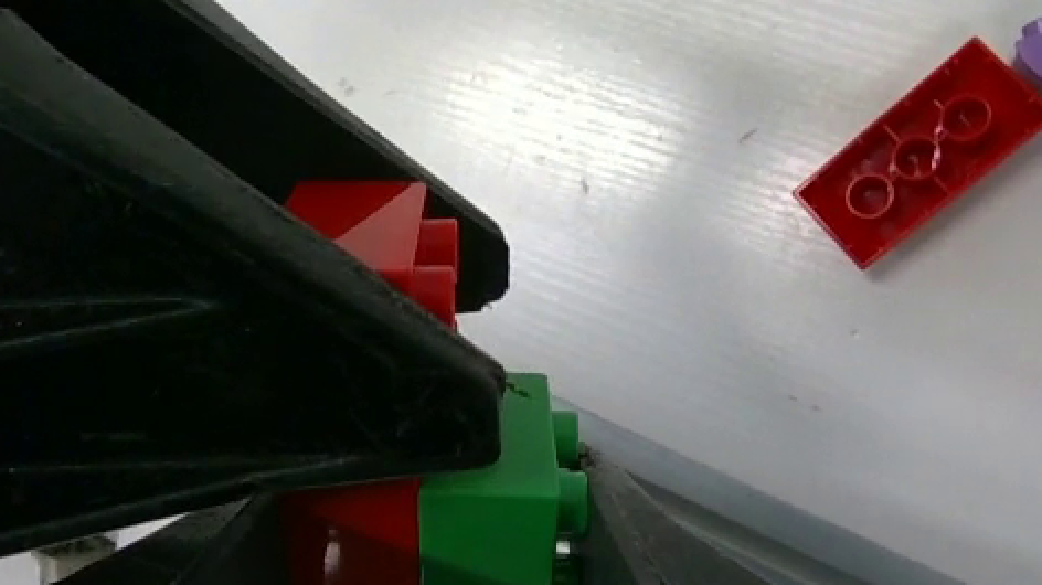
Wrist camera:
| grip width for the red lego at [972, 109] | 31 mm |
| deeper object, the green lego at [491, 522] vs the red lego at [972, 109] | The red lego |
